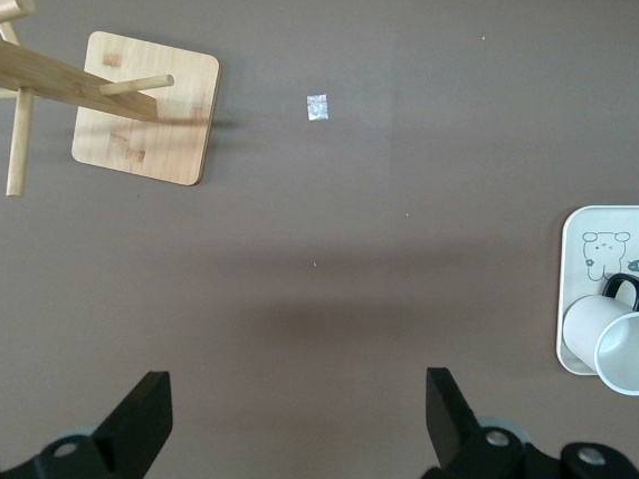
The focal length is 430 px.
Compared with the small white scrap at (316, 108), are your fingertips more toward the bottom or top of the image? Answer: bottom
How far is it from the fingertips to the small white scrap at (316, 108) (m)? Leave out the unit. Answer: 0.412
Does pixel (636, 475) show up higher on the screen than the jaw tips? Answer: no
